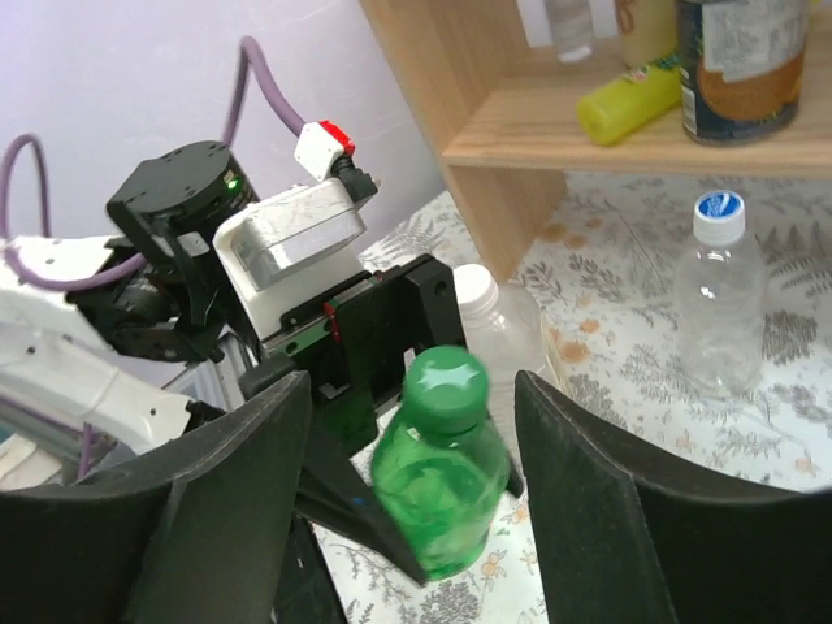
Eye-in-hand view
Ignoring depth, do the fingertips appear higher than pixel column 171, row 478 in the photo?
Yes.
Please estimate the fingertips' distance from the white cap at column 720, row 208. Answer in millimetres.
293 millimetres.
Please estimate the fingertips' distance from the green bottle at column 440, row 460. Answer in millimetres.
64 millimetres.
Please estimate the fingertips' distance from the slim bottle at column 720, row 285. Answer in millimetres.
309 millimetres.
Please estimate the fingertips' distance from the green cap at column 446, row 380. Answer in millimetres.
31 millimetres.
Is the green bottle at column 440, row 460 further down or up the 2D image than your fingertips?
Down.
